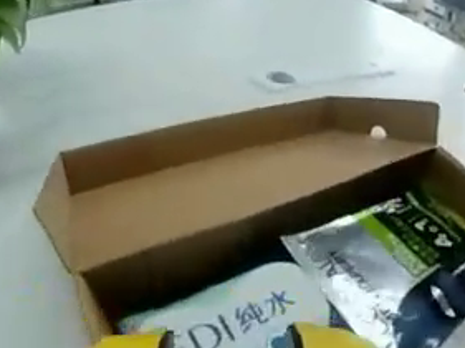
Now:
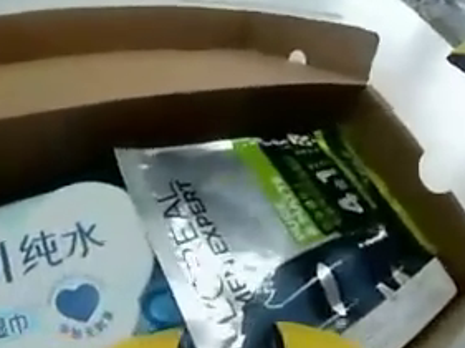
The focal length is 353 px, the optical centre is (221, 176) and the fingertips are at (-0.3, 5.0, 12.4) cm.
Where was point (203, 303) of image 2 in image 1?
[367, 326]
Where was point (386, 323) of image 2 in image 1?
out of view
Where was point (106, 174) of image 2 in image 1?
[278, 255]
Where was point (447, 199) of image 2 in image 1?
out of view
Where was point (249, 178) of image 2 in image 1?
[372, 239]
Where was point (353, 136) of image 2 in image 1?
[433, 189]
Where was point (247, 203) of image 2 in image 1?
[375, 256]
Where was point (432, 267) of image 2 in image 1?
out of view
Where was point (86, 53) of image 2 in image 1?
[204, 159]
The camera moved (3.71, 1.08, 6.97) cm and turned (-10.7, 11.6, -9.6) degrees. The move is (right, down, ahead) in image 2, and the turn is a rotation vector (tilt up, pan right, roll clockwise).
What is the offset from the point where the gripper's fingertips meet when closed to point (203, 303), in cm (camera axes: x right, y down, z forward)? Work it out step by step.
Match in image 1: (367, 326)
Lens distortion: too large to triangulate
Estimated depth ~ 12.2 cm
Right of the camera ~ -0.7 cm
Down from the camera ~ 4.6 cm
Offset = (right, down, depth) - fingertips = (-0.7, 4.6, 12.2) - (-0.3, 5.0, 12.4) = (-0.4, -0.4, -0.2) cm
Would closing now pinch that exact spot? yes
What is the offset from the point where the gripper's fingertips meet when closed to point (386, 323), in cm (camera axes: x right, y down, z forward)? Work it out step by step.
Match in image 1: out of view, so can't triangulate
Estimated depth ~ 14.4 cm
Right of the camera ~ 7.8 cm
Down from the camera ~ 7.0 cm
Offset = (right, down, depth) - fingertips = (7.8, 7.0, 14.4) - (-0.3, 5.0, 12.4) = (8.1, 2.0, 2.0) cm
Would closing now pinch that exact spot? no
